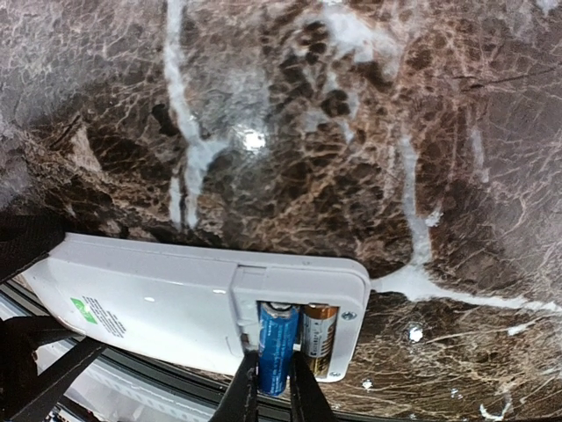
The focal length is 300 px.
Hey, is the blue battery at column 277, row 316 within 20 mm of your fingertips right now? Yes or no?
No.
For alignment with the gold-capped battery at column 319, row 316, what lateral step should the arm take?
Right by 12 mm.
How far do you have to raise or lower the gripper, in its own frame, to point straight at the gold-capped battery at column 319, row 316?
Up by 31 mm.
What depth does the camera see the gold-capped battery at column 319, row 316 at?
Approximately 74 mm.
